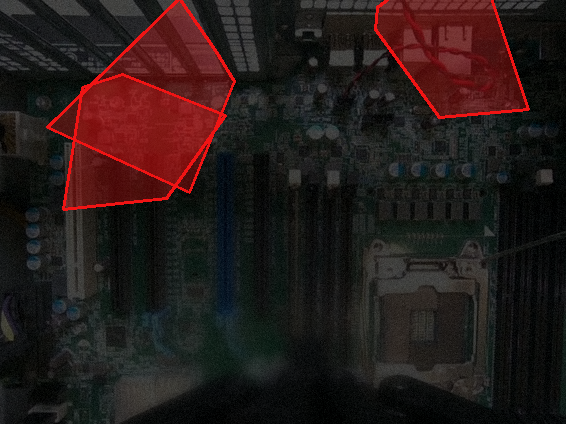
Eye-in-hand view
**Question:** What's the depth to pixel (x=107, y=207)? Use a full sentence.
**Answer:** Judging by eye, pixel (x=107, y=207) is 0.203 meters from the camera.

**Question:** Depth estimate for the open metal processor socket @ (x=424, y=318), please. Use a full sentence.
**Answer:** The camera is separated from the open metal processor socket @ (x=424, y=318) by 0.206 meters.

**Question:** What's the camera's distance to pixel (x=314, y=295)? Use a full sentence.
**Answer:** The z-distance from the camera to pixel (x=314, y=295) is 0.205 meters.

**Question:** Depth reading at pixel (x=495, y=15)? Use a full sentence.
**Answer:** The distance between the lens and pixel (x=495, y=15) is 0.166 meters.

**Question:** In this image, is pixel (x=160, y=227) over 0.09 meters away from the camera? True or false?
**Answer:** True.

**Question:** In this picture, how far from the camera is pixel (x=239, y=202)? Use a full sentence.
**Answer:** The camera is separated from pixel (x=239, y=202) by 0.204 meters.

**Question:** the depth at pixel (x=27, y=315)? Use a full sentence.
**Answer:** Relative to the camera, pixel (x=27, y=315) sits at a depth of 0.185 meters.

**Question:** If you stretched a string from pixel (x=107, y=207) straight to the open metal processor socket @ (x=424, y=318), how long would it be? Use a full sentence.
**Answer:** distance from pixel (x=107, y=207) to the open metal processor socket @ (x=424, y=318) is roughly 0.199 meters

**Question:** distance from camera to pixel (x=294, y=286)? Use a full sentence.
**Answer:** The z-distance from the camera to pixel (x=294, y=286) is 0.205 meters.

